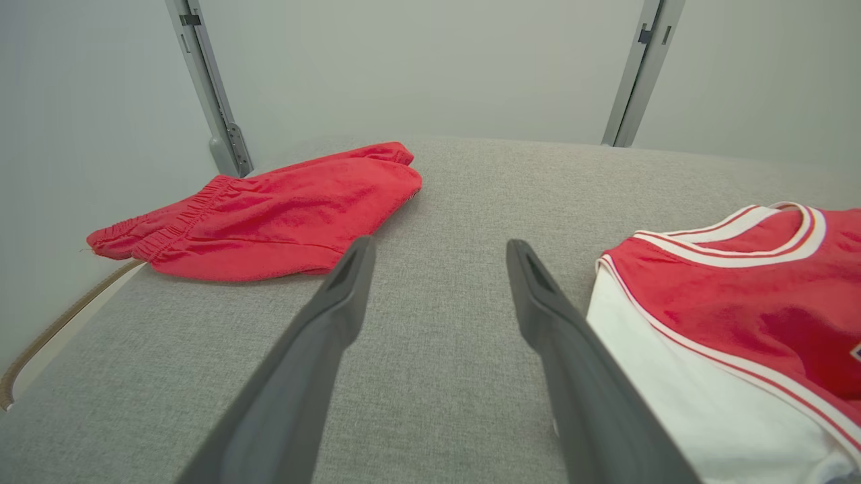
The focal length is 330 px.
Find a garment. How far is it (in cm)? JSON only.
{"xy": [264, 226], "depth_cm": 26.2}
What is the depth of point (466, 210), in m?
0.309
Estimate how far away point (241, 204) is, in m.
0.277
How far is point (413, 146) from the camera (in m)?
0.442
